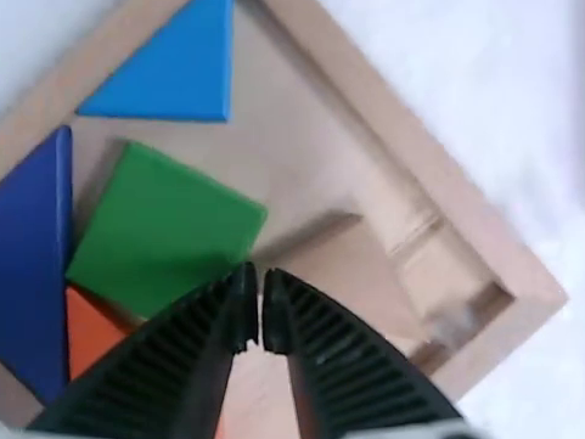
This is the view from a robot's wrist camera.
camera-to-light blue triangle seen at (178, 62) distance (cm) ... 12.4
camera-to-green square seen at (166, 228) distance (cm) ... 12.9
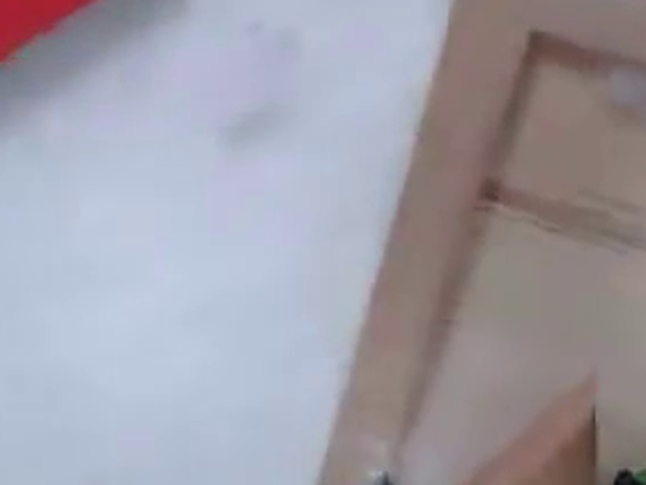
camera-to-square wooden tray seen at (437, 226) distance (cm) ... 15.3
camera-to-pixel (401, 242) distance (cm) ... 15.5
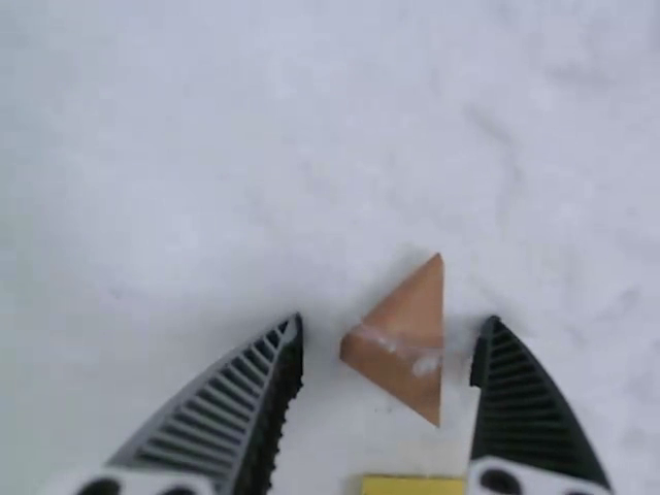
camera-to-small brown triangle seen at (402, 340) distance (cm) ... 11.9
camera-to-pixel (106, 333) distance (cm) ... 11.8
